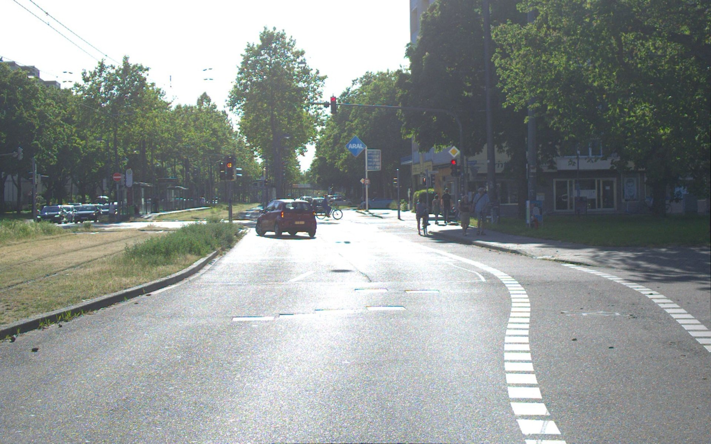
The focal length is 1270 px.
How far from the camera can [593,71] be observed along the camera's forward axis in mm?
37157

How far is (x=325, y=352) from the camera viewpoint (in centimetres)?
1268

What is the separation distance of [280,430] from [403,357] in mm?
3839

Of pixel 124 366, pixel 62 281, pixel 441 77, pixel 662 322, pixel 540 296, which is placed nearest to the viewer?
pixel 124 366

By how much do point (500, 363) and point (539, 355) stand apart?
77cm

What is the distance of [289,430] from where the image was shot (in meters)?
8.46

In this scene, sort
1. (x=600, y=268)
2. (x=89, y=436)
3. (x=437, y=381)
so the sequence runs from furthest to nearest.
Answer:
1. (x=600, y=268)
2. (x=437, y=381)
3. (x=89, y=436)

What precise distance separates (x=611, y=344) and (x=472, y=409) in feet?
14.2

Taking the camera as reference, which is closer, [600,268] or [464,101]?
[600,268]

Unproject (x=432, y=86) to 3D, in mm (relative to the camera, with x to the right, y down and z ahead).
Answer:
(3823, -6315, 61396)

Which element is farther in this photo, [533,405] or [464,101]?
[464,101]

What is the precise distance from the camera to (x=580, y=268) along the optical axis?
27.1 meters

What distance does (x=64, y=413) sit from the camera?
9.10 m

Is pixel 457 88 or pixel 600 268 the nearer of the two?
pixel 600 268

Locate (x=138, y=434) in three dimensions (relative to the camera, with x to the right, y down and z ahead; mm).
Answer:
(-1409, 1417, 8330)

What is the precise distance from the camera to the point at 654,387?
34.4 ft

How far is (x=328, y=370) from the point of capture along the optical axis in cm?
1137

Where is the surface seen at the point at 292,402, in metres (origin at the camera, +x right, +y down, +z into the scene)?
(-0.46, 1.40, 9.63)

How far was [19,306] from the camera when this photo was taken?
17.3m

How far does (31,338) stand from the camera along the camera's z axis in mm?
13952

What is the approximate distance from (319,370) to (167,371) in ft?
4.44

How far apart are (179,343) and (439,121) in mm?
48089

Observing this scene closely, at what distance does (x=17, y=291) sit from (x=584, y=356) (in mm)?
10349
